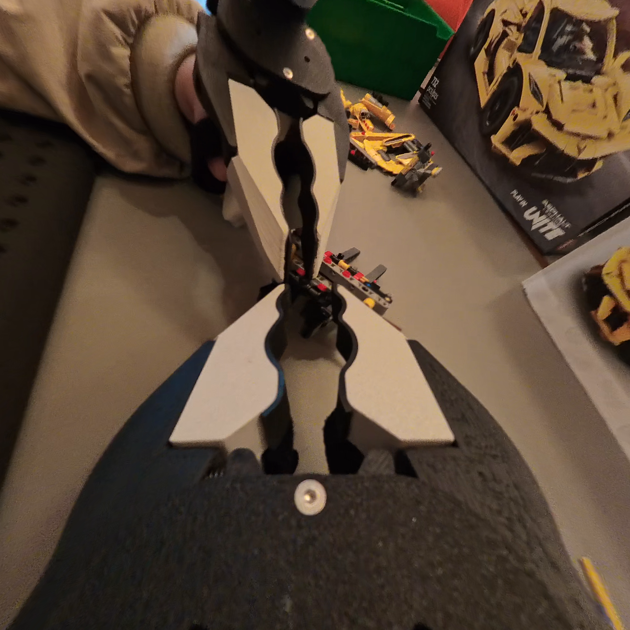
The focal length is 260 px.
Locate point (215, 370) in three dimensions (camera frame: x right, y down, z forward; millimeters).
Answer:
(-31, 17, 82)

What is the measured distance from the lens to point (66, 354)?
0.156 meters

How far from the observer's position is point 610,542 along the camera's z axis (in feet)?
0.635

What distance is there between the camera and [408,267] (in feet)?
0.914

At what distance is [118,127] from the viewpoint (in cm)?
20.5

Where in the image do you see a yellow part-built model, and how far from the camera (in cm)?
[385, 146], 38.0 cm

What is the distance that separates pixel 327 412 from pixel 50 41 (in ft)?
1.048

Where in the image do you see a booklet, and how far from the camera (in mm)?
(562, 324), 278 mm

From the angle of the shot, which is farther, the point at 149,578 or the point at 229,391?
the point at 229,391

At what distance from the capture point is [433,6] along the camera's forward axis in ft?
1.831

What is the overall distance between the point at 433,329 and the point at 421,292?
0.042 metres

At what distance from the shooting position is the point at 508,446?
62 millimetres

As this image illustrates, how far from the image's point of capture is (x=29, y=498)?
0.124 m

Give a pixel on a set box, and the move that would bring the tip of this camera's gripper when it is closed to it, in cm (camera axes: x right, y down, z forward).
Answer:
(545,119), offset (30.0, -23.8, 19.0)

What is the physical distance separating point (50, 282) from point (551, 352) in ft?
1.415

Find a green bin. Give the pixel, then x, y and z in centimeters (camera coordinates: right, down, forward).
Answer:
(375, 44), at (9.7, -43.5, 42.5)

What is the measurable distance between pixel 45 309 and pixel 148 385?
75 millimetres

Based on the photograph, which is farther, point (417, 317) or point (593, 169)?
point (593, 169)

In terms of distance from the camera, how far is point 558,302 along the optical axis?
0.923ft

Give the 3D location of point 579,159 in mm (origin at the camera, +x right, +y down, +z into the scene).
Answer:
(319, -188, 319)

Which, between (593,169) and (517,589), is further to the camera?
(593,169)
